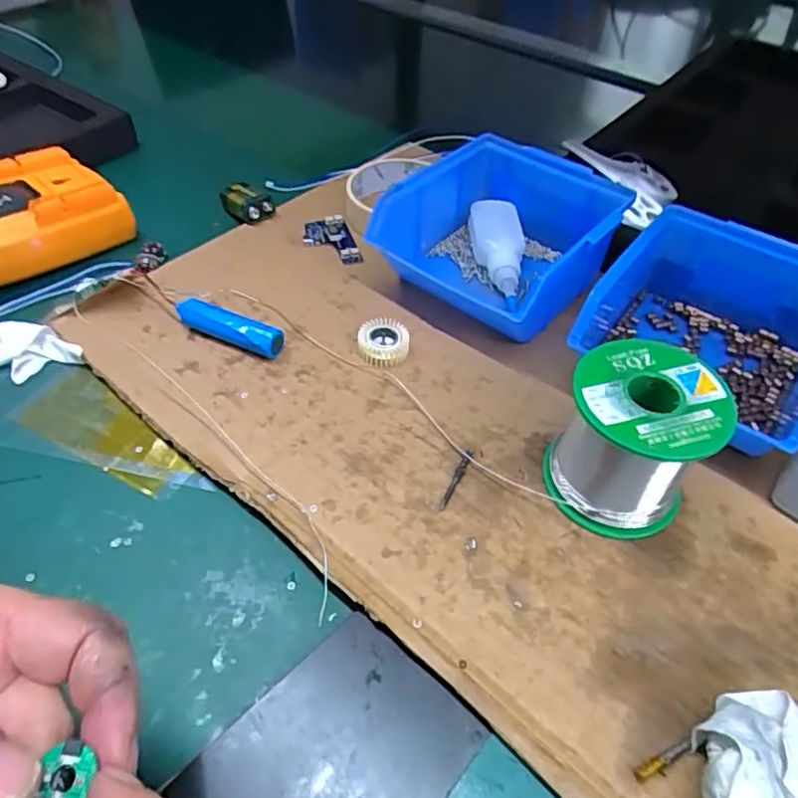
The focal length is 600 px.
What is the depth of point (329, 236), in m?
0.451
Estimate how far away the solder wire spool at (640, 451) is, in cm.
29.0
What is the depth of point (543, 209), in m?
0.378
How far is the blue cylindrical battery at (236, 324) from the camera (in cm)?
37.1
